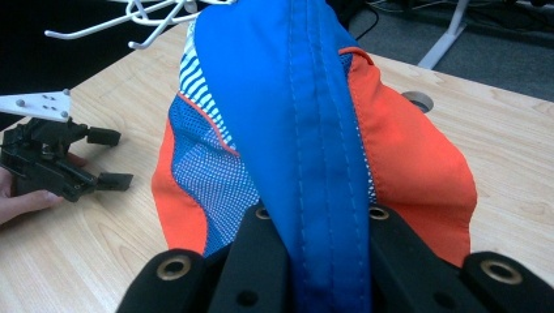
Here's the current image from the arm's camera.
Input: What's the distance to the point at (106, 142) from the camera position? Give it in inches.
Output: approximately 16.4 in
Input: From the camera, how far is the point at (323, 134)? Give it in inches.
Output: approximately 3.0 in
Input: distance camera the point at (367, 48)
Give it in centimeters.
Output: approximately 160.5 cm
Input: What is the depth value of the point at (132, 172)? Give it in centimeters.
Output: approximately 39.5 cm
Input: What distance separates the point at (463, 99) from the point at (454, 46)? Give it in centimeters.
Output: approximately 138.8 cm
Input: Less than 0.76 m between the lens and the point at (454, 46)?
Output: no
